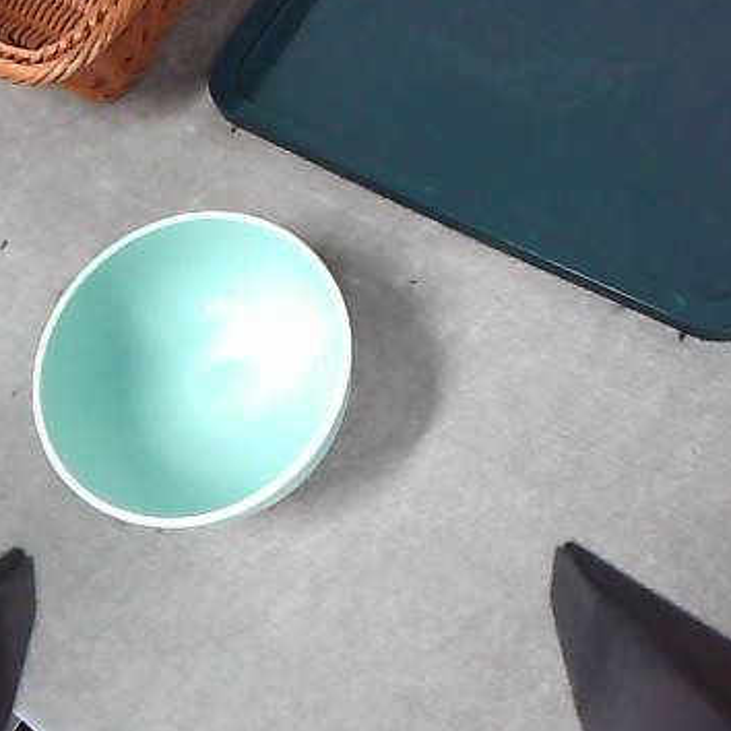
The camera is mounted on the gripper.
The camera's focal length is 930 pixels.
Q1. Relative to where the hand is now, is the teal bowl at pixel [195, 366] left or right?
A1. Left

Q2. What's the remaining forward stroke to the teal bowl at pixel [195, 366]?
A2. 10.0 inches

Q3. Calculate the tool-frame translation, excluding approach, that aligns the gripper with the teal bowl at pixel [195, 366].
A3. Left: 1.6 inches and down: 2.9 inches

